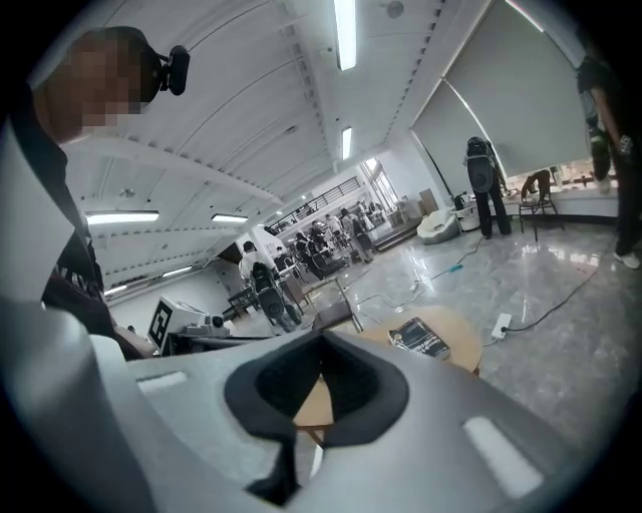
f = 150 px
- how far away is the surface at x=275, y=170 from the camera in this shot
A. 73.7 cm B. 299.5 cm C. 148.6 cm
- B
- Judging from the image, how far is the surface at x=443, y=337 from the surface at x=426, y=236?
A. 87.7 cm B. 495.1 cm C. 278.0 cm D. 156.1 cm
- C
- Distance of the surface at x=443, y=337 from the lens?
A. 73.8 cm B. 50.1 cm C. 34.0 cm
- B
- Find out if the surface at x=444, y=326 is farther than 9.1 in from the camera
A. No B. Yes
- B
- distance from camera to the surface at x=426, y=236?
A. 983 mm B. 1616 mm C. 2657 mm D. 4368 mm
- C
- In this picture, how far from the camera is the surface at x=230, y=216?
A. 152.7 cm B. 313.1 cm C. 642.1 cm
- B
